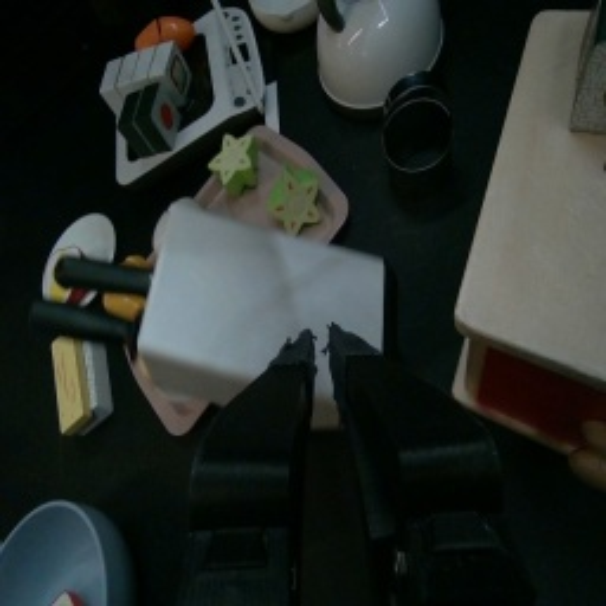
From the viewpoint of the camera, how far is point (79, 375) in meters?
0.33

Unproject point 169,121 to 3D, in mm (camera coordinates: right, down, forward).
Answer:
(-137, -140, 380)

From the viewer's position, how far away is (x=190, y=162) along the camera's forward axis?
40.6 cm

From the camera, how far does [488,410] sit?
247 mm

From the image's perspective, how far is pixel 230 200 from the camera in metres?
0.37

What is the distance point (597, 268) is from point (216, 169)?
301mm

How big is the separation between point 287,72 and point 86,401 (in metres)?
0.32

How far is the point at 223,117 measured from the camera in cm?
37.3

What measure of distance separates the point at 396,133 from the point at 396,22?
0.243ft

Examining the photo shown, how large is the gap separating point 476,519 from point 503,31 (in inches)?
15.12

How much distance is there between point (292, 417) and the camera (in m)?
0.09

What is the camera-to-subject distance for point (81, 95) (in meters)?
0.53

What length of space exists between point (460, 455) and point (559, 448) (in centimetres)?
20.8

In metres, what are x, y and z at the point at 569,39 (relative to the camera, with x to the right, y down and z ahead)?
(0.141, -0.105, 0.195)

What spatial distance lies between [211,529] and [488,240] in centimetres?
15.9

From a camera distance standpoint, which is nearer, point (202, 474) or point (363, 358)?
point (202, 474)

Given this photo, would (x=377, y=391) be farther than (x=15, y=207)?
No

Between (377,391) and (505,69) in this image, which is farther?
(505,69)

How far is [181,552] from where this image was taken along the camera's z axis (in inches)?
11.27

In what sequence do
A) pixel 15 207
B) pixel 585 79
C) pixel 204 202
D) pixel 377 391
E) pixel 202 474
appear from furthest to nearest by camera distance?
pixel 15 207 → pixel 204 202 → pixel 585 79 → pixel 377 391 → pixel 202 474

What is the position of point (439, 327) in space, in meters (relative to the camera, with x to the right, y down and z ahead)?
(0.103, 0.014, 0.279)

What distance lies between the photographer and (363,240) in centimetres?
32.2

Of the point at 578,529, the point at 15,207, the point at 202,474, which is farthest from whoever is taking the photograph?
the point at 15,207
